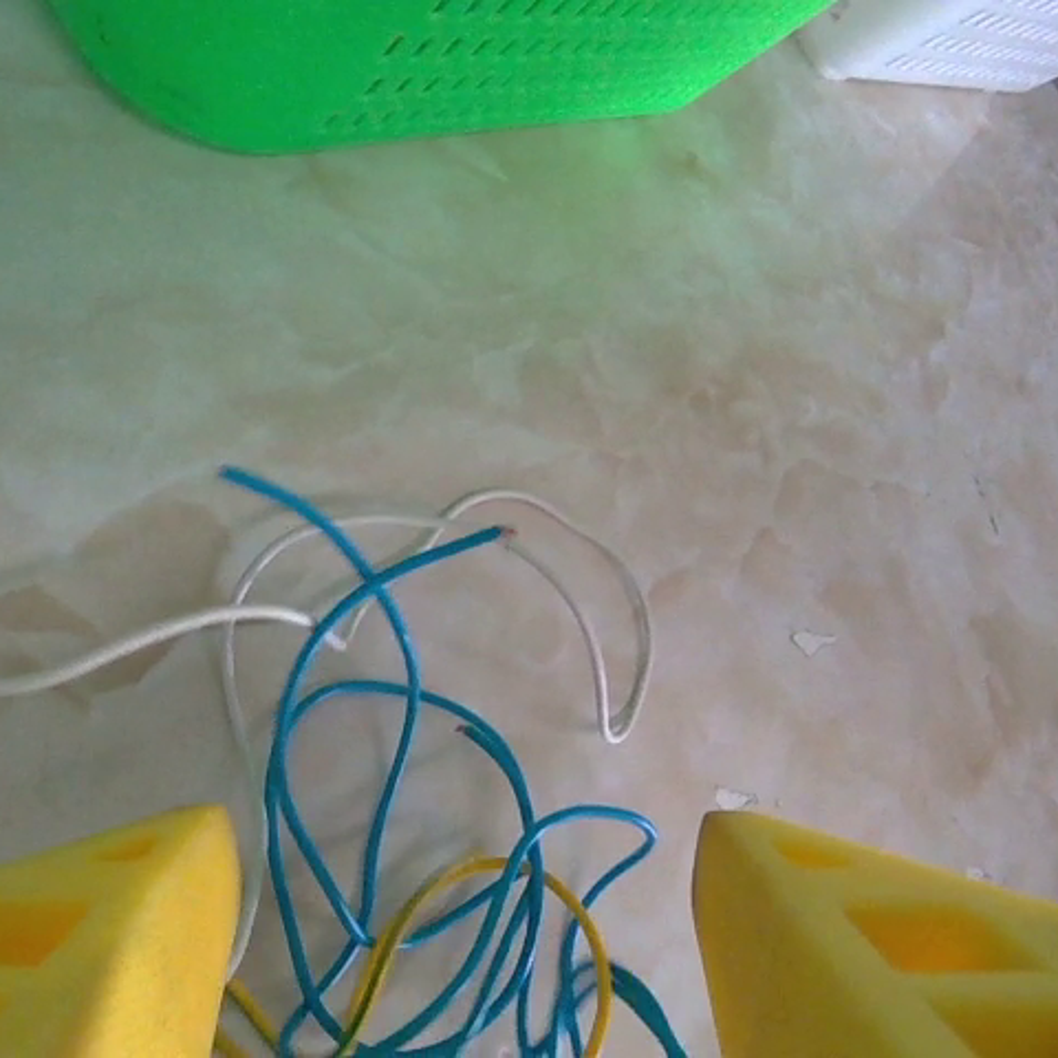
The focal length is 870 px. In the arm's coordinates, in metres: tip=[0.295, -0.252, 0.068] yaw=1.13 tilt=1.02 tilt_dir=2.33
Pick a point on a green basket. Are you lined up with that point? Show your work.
Green basket: pixel (245, 76)
Spot straight below the gripper: (291, 887)
Error right in the picture ≈ -0.034 m
Error up in the picture ≈ 0.129 m
Picture right, in the arm's axes = (cos(yaw), sin(yaw)) = (cos(1.13), sin(1.13)) = (0.427, 0.904)
Picture up, in the arm's axes = (-sin(yaw), cos(yaw)) = (-0.904, 0.427)
Move = error right × picture right + error up × picture up = -0.034 × (0.427, 0.904) + 0.129 × (-0.904, 0.427) = (-0.131, 0.024) m
Target = tip + move = (0.295, -0.252) + (-0.131, 0.024) = (0.164, -0.228) m
Length of the move = √((-0.131)² + 0.024²) = 0.133 m
Lined up (within 0.02 m)? 0.133 ≥ 0.02, so no
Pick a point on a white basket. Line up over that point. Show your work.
White basket: pixel (1006, 45)
Spot straight below the gripper: (291, 887)
Error right in the picture ≈ 0.250 m
Error up in the picture ≈ 0.324 m
Picture right, in the arm's axes = (cos(yaw), sin(yaw)) = (cos(1.13), sin(1.13)) = (0.427, 0.904)
Picture up, in the arm's axes = (-sin(yaw), cos(yaw)) = (-0.904, 0.427)
Move = error right × picture right + error up × picture up = 0.250 × (0.427, 0.904) + 0.324 × (-0.904, 0.427) = (-0.186, 0.364) m
Target = tip + move = (0.295, -0.252) + (-0.186, 0.364) = (0.109, 0.112) m
Length of the move = √((-0.186)² + 0.364²) = 0.409 m
Lined up before the move (within 0.02 m)? 0.409 ≥ 0.02, so no
